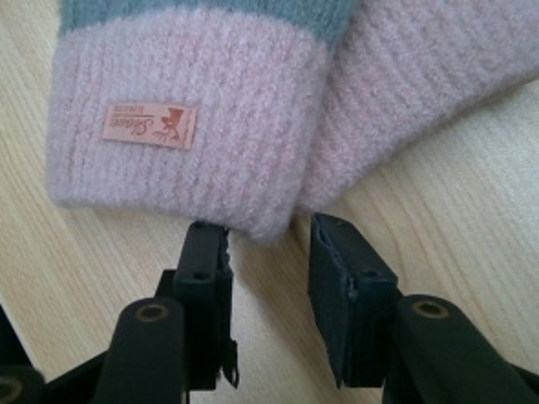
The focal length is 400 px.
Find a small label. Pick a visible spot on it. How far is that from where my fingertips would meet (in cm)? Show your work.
Where the fingertips would meet: at (266, 242), depth ≈ 11.2 cm
Small label: at (150, 125), depth ≈ 10.6 cm
Forward = object depth - fingertip depth = 10.6 - 11.2 = -0.6 cm
Right of the fingertips ≈ -3.1 cm
Down from the fingertips ≈ -3.1 cm
Distance = √(forward² + right² + down²) = √((-0.6)² + (-3.1)² + (-3.1)²) = 4.4 cm
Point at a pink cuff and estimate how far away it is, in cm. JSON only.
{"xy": [198, 138], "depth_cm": 10.1}
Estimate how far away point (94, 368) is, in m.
0.064
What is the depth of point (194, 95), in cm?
10.1
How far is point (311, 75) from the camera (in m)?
0.096
